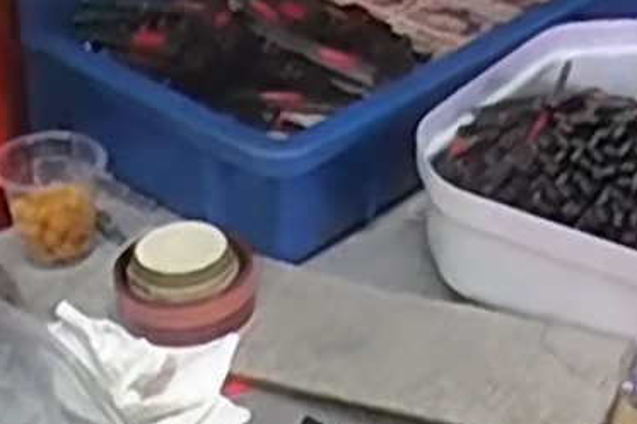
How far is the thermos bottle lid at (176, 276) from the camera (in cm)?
56.6
